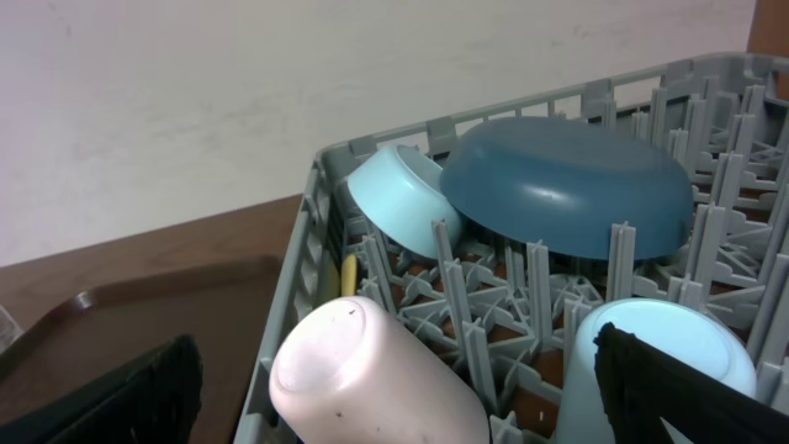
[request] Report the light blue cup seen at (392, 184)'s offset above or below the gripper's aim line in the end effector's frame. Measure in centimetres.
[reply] down by 3.9 cm
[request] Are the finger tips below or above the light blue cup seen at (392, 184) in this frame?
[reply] below
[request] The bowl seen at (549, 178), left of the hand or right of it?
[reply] right
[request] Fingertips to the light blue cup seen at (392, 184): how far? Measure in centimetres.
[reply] ~24.3 cm
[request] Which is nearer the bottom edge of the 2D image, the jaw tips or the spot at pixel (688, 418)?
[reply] the spot at pixel (688, 418)
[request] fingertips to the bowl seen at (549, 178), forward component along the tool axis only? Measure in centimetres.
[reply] ~19.1 cm
